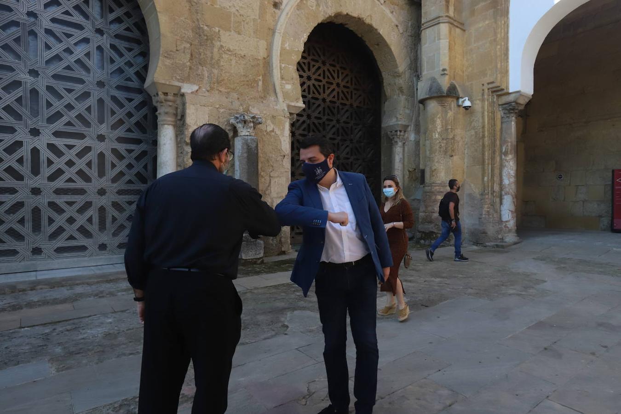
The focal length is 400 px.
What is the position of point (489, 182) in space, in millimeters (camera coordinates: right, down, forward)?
(3927, -531, 8812)

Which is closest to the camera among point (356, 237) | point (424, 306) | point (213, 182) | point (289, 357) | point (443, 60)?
point (213, 182)

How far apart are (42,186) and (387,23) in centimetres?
751

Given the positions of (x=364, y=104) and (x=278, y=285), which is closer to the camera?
(x=278, y=285)

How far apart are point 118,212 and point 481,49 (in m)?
8.13

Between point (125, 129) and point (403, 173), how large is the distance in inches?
241

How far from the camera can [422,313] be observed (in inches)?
158

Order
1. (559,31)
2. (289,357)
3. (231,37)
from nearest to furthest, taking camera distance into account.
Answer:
1. (289,357)
2. (231,37)
3. (559,31)

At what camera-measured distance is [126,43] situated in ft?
21.2

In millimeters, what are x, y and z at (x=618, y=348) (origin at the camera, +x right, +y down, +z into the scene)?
(2352, 1086, 3068)

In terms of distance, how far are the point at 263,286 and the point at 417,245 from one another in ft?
16.1

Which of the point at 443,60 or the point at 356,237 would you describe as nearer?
the point at 356,237

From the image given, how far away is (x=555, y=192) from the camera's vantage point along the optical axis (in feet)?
40.1

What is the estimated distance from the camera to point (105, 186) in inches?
247

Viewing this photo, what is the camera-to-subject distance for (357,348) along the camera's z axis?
2102 mm

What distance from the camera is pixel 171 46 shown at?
6.04m

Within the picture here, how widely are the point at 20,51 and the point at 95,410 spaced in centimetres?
551

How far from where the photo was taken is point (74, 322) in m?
3.69

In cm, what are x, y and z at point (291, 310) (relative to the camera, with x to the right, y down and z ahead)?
(-19, 104, 404)

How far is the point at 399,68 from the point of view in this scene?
9.31 metres

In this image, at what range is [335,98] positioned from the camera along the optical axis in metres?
9.18

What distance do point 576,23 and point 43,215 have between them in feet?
45.7
